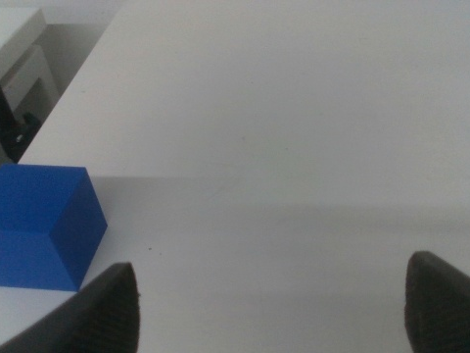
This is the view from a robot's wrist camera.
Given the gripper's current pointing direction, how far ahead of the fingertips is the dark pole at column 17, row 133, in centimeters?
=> approx. 31.2 cm
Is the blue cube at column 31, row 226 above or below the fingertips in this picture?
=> above
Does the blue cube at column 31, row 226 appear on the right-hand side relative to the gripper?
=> nope
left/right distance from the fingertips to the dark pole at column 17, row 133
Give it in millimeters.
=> left by 235 mm
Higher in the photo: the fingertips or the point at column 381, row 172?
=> the point at column 381, row 172
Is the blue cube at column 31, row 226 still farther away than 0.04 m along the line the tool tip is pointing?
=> yep
